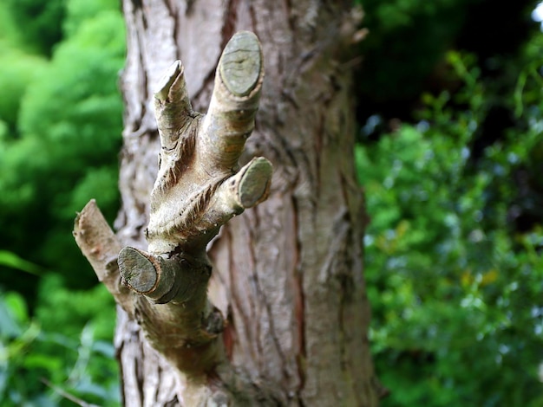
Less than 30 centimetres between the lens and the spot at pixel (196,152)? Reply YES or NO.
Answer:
NO.
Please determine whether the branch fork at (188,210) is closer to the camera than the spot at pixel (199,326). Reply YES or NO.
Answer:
YES.
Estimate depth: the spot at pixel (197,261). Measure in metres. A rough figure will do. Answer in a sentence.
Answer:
The spot at pixel (197,261) lies at roughly 0.57 metres from the camera.
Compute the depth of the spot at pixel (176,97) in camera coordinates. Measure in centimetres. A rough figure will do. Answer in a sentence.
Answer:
The z-distance from the camera to the spot at pixel (176,97) is 50 centimetres.
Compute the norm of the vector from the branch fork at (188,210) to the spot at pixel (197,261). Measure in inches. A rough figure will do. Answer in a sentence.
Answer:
Taking depth into account, the branch fork at (188,210) and the spot at pixel (197,261) are 2 inches apart.
